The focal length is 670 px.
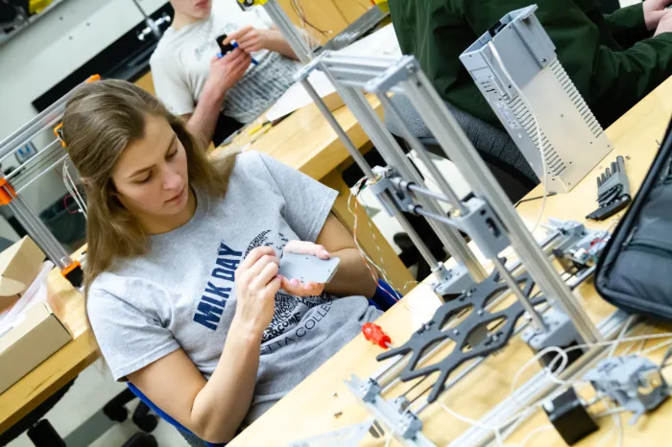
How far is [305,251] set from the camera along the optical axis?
1.24 metres

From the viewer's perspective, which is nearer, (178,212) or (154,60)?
(178,212)

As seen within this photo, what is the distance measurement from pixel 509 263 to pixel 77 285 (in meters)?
1.52

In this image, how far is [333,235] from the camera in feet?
5.03

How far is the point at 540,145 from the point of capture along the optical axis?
45.1 inches

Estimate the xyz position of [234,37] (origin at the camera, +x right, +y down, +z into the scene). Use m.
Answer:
(-0.38, -0.70, 2.51)

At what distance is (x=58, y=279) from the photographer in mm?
2158

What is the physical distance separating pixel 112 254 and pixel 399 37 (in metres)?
0.83

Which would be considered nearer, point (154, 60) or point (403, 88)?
point (403, 88)

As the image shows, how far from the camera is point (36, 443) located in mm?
2641

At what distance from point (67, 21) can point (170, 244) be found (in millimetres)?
3420

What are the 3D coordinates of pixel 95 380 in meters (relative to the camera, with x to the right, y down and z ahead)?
(-1.26, 0.82, 3.51)

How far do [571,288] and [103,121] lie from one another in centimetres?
90

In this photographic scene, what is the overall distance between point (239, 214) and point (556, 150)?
2.17 ft

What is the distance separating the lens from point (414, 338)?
95 centimetres

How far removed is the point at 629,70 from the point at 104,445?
8.37 ft

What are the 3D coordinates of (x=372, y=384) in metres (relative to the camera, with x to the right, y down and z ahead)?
(0.05, 0.23, 0.94)

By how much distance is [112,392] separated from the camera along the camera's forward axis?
3281 millimetres

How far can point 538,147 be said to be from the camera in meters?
1.17

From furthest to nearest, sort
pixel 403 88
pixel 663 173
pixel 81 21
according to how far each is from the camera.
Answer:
pixel 81 21 → pixel 663 173 → pixel 403 88

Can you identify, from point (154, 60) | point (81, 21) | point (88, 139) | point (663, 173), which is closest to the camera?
point (663, 173)

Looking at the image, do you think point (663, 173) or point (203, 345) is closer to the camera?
point (663, 173)

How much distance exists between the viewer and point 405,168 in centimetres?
90
